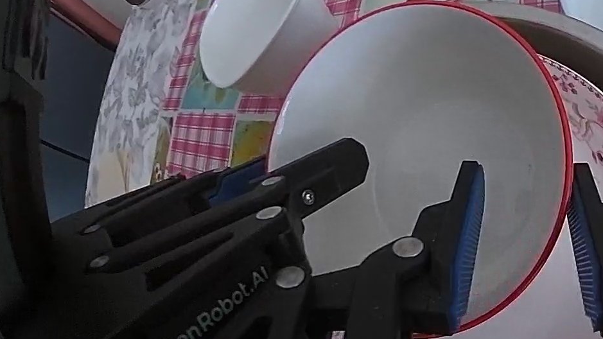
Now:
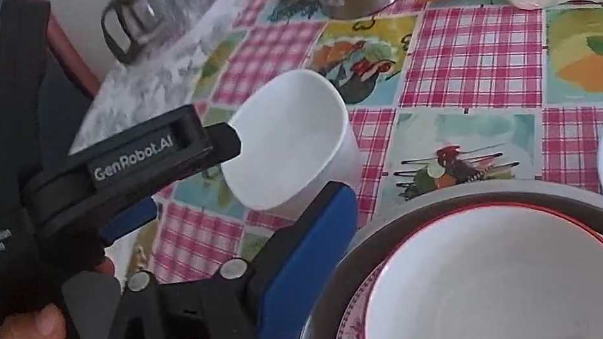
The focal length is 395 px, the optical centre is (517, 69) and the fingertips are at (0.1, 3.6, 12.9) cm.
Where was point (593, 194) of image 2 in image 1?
[550, 14]
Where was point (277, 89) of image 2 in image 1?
out of view
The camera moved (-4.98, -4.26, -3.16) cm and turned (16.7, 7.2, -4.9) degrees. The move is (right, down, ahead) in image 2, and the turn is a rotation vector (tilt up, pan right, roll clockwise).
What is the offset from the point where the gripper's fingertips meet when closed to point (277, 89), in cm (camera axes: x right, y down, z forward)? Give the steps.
Same point in image 1: out of view, so can't triangulate
Estimated depth ≈ 27.9 cm
Right of the camera ≈ -19.5 cm
Down from the camera ≈ 1.7 cm
From the fingertips = (right, down, depth) - fingertips = (-19.5, 1.7, 27.9) - (0.1, 3.6, 12.9) = (-19.6, -1.9, 15.0) cm
Would closing now pinch that exact spot? no
